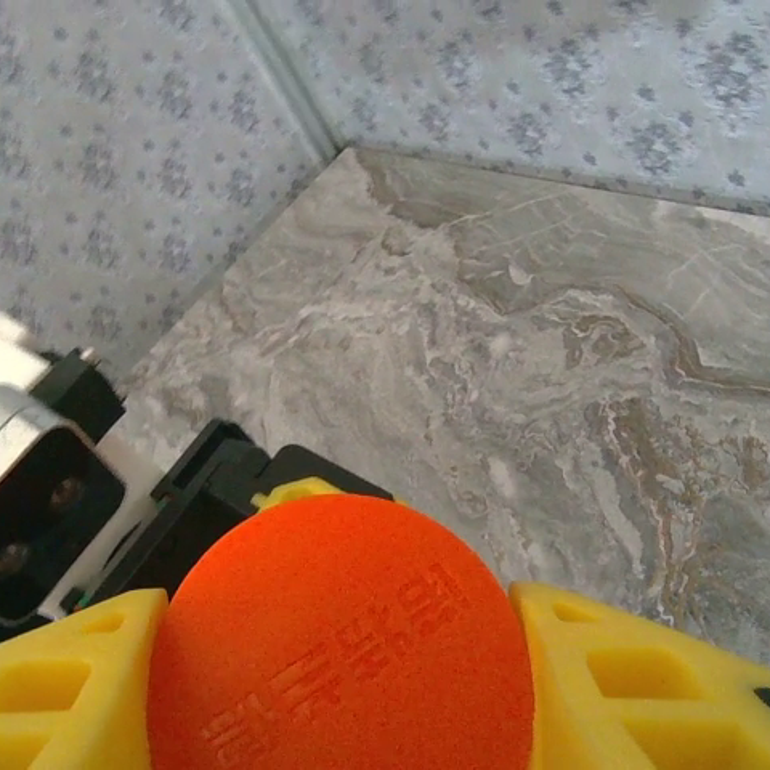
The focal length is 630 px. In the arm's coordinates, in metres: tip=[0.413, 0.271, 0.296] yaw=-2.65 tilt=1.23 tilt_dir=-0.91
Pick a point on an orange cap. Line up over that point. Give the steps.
Orange cap: at (337, 634)
Spot straight below the gripper: (334, 622)
Gap right in the picture: about 0.006 m
Gap up in the picture: about -0.006 m
Picture right, in the arm's axes = (cos(yaw), sin(yaw)) = (cos(-2.65), sin(-2.65)) = (-0.882, -0.472)
Picture up, in the arm's axes = (-sin(yaw), cos(yaw)) = (0.472, -0.882)
Move = gap right * picture right + gap up * picture up = 0.006 * (-0.882, -0.472) + (-0.006) * (0.472, -0.882) = (-0.008, 0.002) m
New position = tip + move = (0.413, 0.271) + (-0.008, 0.002) = (0.405, 0.273) m
Length of the move = sqrt((-0.008)^2 + 0.002^2) = 0.008 m
Lined up already (within 0.02 m)? 0.008 < 0.02, so yes
